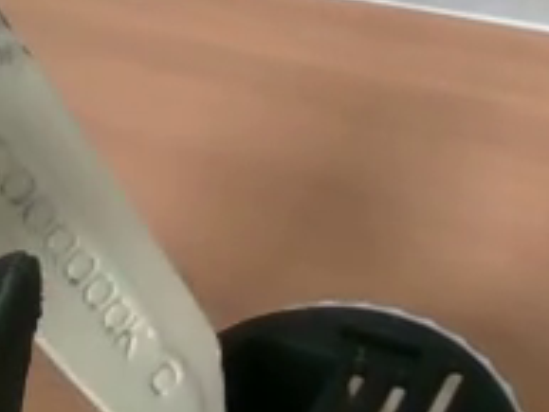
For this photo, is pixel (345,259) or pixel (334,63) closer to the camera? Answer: Pixel (345,259).
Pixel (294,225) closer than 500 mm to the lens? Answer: No.
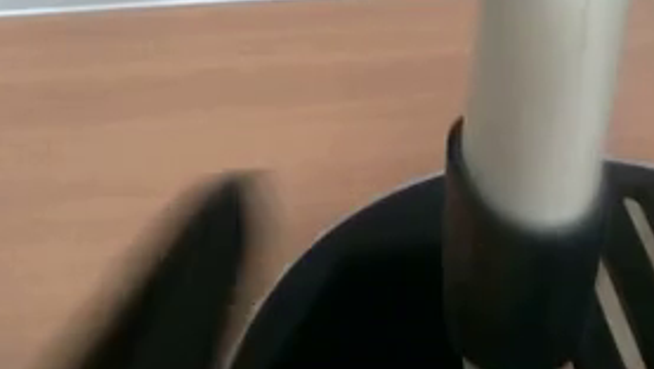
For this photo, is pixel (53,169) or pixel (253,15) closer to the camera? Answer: Pixel (53,169).
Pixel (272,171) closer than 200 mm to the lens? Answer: No.
